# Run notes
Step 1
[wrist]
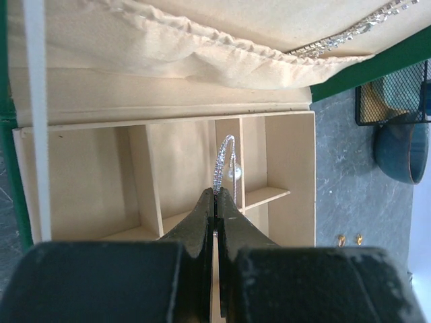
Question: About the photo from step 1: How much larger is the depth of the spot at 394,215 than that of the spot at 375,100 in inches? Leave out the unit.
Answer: 9.0

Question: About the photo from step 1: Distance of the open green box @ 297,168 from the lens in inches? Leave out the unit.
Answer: 10.4

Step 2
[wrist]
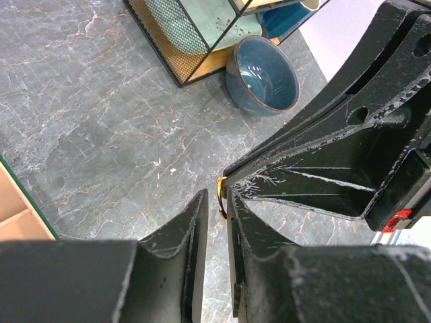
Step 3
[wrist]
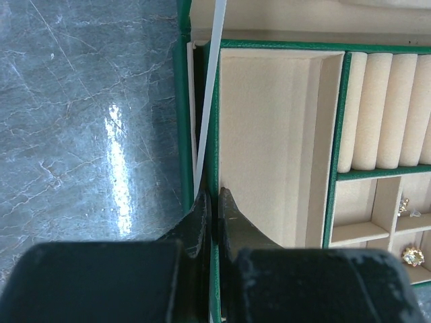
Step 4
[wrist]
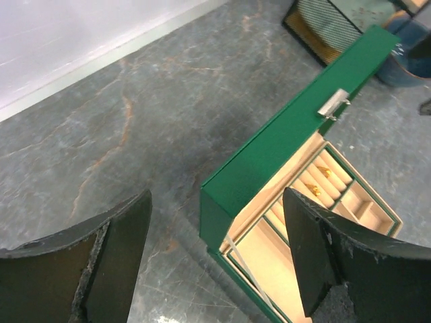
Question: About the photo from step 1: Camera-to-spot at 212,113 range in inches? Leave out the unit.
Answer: 6.7

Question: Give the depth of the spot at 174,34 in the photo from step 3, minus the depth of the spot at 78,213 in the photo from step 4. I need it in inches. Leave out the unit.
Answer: -5.9

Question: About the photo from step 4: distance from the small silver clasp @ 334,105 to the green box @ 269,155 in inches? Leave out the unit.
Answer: 2.6

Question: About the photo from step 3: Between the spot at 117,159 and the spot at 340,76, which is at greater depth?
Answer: spot at 117,159

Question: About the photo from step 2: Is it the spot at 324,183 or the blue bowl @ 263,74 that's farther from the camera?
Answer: blue bowl @ 263,74

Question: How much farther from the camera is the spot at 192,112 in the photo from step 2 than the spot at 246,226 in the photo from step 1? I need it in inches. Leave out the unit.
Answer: 12.5

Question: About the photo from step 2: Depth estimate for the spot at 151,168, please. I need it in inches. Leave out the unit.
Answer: 13.8

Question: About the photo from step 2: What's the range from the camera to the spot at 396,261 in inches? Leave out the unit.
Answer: 1.3

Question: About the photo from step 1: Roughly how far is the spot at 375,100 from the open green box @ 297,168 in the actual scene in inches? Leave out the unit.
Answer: 10.2

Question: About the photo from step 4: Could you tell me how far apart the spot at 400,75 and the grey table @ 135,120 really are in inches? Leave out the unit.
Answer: 18.7

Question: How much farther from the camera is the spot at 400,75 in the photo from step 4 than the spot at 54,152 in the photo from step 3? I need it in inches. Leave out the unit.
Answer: 11.5

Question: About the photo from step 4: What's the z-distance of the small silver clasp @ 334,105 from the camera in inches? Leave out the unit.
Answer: 7.5

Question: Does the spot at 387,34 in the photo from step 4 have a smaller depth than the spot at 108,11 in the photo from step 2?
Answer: Yep

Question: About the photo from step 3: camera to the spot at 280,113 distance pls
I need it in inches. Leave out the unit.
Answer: 5.7

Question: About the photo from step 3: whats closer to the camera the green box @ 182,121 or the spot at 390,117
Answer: spot at 390,117

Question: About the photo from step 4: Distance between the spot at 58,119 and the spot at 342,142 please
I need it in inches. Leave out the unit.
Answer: 17.9

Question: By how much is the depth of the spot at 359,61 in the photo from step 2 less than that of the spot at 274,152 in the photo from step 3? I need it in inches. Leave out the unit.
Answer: 1.1

